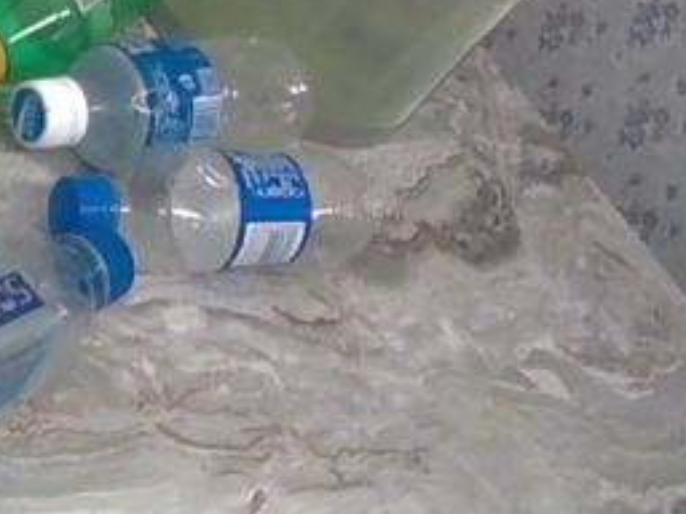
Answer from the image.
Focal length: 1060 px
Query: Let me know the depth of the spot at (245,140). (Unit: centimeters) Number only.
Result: 52
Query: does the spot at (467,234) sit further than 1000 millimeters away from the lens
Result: no
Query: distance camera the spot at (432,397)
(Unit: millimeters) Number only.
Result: 541
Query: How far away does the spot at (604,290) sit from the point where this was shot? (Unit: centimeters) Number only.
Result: 72
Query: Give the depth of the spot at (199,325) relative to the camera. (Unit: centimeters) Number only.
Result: 48
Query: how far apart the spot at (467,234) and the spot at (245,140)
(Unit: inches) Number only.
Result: 8
